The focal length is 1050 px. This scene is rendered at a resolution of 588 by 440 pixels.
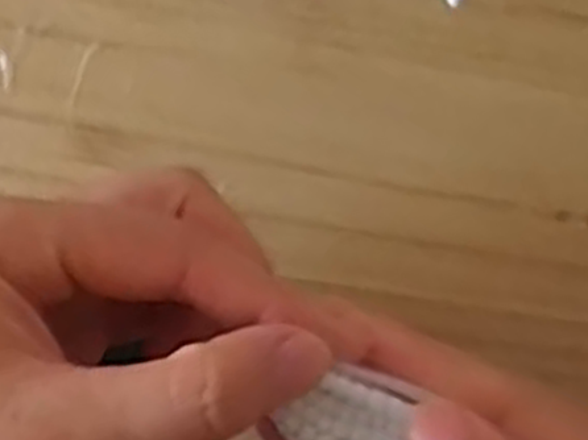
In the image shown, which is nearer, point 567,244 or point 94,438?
point 94,438

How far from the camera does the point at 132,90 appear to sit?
0.309 meters

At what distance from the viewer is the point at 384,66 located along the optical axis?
30.7 cm

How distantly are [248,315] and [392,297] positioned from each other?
8.6 cm

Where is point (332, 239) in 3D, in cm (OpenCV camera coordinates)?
(1.1, 0.6, 30.5)

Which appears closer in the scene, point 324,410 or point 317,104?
point 324,410

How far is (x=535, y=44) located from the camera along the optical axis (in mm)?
307

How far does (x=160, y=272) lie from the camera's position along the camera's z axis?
0.222 metres

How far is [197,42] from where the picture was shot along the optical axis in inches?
12.19

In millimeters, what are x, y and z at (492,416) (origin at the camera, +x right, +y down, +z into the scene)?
(43, 43, 228)

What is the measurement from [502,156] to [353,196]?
0.148 feet

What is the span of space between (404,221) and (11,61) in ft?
0.408

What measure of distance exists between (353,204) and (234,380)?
108 millimetres

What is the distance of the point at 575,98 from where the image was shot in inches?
12.00

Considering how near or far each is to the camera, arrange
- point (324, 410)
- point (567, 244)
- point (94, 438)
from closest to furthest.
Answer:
1. point (94, 438)
2. point (324, 410)
3. point (567, 244)

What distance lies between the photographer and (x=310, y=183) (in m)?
0.305

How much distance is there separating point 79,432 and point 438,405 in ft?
0.237

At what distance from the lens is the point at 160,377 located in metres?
0.206

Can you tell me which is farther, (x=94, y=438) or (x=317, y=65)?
(x=317, y=65)

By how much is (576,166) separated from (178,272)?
0.446 ft

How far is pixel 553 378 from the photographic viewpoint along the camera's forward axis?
29.9 cm

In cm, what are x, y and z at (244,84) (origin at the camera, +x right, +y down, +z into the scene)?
(-1.4, -4.0, 30.7)

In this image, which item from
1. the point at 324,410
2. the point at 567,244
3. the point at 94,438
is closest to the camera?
the point at 94,438
